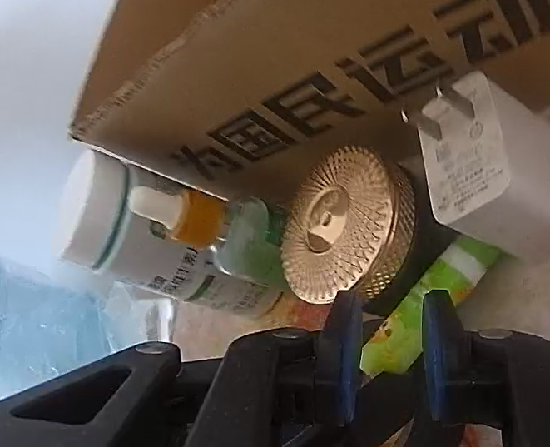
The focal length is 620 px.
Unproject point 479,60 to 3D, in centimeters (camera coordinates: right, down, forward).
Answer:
(6.1, -4.9, 17.5)

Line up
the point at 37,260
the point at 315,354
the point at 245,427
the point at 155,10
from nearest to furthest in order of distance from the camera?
the point at 245,427 → the point at 315,354 → the point at 155,10 → the point at 37,260

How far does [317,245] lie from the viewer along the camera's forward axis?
8.30 inches

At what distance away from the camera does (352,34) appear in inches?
6.75

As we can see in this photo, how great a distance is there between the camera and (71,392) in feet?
0.275

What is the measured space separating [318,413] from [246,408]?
0.065 ft

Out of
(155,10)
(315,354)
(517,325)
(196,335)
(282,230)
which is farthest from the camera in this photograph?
(196,335)

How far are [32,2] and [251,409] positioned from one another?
93.0cm

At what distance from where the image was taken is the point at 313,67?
19.2 centimetres

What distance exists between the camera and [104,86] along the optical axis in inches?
11.27

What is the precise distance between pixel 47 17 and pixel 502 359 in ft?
3.043

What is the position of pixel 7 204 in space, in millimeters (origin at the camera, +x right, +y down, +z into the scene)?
(-380, -18, 819)

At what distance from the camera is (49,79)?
866mm

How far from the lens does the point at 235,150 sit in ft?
0.853

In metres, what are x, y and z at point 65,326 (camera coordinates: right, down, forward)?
(-0.220, 0.109, 0.618)

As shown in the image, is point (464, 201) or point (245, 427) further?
point (464, 201)

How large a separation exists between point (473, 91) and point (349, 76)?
4.4 centimetres

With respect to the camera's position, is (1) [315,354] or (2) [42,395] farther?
(1) [315,354]

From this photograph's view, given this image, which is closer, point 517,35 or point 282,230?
point 517,35

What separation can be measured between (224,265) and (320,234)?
0.046 metres

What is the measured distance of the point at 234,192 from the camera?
0.306 m

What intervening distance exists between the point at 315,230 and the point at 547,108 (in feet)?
0.299

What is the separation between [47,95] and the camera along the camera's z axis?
86.5cm
